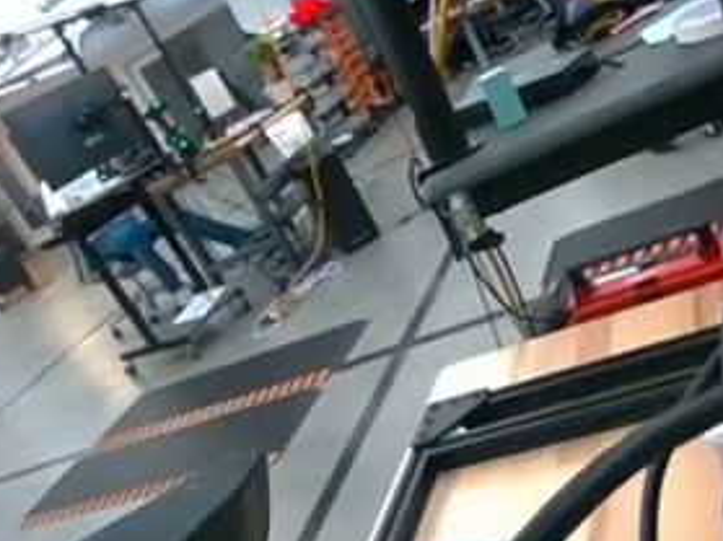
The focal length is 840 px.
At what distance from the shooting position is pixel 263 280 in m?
4.794

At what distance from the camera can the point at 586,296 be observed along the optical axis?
1835mm

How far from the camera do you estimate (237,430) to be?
10.745 feet

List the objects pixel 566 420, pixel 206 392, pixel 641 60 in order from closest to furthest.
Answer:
pixel 566 420
pixel 641 60
pixel 206 392

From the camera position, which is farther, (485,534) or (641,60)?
(641,60)

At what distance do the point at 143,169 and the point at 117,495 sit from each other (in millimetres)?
1688

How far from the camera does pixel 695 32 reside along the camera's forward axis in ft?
2.903

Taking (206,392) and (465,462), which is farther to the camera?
(206,392)

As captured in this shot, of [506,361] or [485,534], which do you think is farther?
[506,361]

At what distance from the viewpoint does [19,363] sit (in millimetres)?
5843

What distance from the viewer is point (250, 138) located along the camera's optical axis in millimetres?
4546

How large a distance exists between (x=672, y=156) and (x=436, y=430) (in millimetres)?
3230

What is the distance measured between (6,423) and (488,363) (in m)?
4.837

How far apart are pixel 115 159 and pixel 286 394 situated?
163.6 cm

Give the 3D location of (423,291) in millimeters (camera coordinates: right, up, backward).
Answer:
(273, -94, -3606)

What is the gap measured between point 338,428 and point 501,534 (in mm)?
2334

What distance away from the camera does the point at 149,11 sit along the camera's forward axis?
5.522 m

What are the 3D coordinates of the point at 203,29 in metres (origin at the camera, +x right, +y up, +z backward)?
(-0.990, 1.520, -5.563)

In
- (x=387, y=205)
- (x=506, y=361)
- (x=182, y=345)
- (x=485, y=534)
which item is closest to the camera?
(x=485, y=534)

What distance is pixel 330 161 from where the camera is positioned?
15.002ft

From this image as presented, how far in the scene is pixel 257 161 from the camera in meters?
4.825

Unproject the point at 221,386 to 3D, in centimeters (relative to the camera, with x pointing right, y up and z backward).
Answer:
(-61.9, -52.7, -378.1)

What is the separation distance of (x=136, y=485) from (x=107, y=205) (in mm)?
1511
